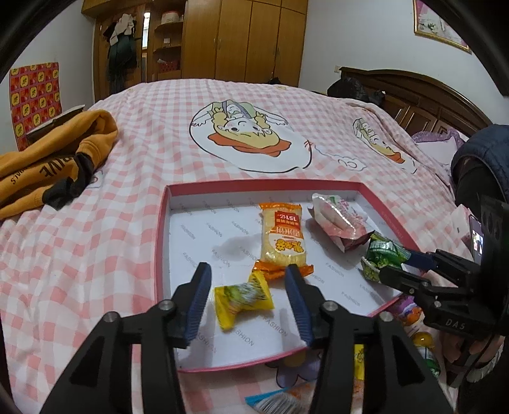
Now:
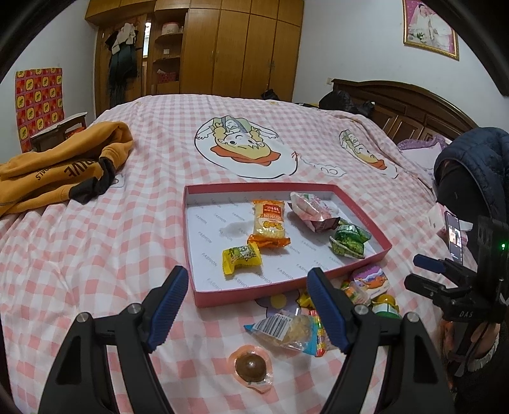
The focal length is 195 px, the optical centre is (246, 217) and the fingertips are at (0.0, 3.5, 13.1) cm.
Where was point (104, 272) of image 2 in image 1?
[63, 310]
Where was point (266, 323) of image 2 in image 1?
[276, 405]
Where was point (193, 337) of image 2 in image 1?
out of view
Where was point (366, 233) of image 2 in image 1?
[404, 252]
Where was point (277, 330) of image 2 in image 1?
out of view
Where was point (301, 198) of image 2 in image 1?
[327, 204]
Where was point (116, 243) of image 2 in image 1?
[83, 265]
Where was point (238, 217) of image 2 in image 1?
[240, 228]
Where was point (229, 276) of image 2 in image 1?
[227, 329]
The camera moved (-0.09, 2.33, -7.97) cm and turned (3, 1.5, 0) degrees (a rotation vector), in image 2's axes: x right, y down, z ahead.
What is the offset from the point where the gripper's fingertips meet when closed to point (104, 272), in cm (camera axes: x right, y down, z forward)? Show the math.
Match in image 1: (63, 310)
Lens distortion: too large to triangulate
Depth ~ 16.5 cm
Right of the camera ~ -15.3 cm
Down from the camera ~ 5.9 cm
From the fingertips = (right, down, depth) - fingertips = (-15.3, 5.9, 16.5) - (0.0, 3.5, 13.1) = (-15.3, 2.4, 3.4) cm
Between the fingers? no
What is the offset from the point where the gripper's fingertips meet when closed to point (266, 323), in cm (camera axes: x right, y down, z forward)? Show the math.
Match in image 1: (276, 405)
Lens distortion: too large to triangulate
Depth ~ 15.0 cm
Right of the camera ~ 1.7 cm
Down from the camera ~ 9.1 cm
From the fingertips = (right, down, depth) - fingertips = (1.7, 9.1, 15.0) - (0.0, 3.5, 13.1) = (1.7, 5.6, 1.9) cm
Between the fingers? no
